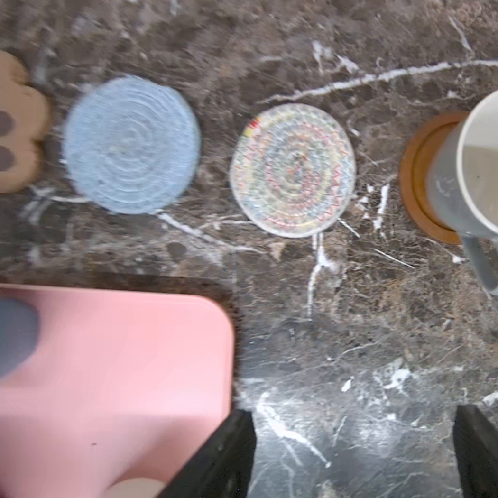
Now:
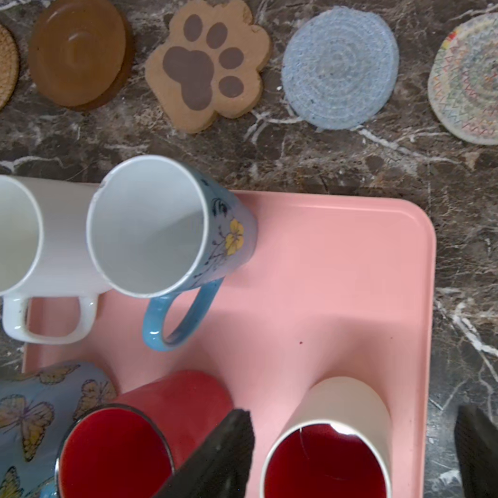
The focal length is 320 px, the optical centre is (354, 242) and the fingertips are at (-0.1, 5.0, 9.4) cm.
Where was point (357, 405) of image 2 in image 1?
out of view
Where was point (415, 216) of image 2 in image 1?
[214, 310]
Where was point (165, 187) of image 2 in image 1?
out of view
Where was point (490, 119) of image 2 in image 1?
[292, 213]
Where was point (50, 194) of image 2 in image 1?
out of view
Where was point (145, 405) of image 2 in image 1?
out of view
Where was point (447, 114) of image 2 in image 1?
[249, 205]
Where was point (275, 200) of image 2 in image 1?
[57, 295]
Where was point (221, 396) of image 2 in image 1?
out of view
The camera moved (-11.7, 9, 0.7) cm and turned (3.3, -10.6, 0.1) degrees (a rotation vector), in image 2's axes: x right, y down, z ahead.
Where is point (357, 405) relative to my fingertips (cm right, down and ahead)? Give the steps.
Same point in image 1: out of view, so can't triangulate
Estimated depth ≈ 22.7 cm
Right of the camera ≈ 0.2 cm
Down from the camera ≈ 10.8 cm
From the fingertips = (right, down, depth) - fingertips = (0.2, 10.8, 22.7) - (-0.1, 5.0, 9.4) = (0.3, 5.8, 13.3) cm
If I closed now, would that point be between the fingertips? no
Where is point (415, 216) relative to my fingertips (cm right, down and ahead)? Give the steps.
Same point in image 1: (214, 310)
Lens distortion: small
With the camera's turn undone = (214, 310) rotated by (-3.3, 10.6, -0.1) degrees = (279, 325)
Shift in x = 279 - 415 = -136 px
Pixels from centre = 279 - 354 = -75 px
Depth = (focal length × move right - pixels from centre × move ahead) / shift = (320 × (-11.7) - (-75) × 0.7) / (-136) = (-3744 - (-52.5)) / (-136) = -3691.5 / (-136) = 27.1 cm
Right of the camera = (x - centre x) × depth / focal length = (415 - 354) × 27.1 / 320 = 5.2 cm
Down from the camera = (y - centre y) × depth / focal length = (216 - 242) × 27.1 / 320 = -2.2 cm
From the fingertips = (right, down, depth) - fingertips = (5.2, -2.2, 27.1) - (-0.1, 5.0, 9.4) = (5.3, -7.2, 17.7) cm
If I closed now, would that point be between the fingertips? no
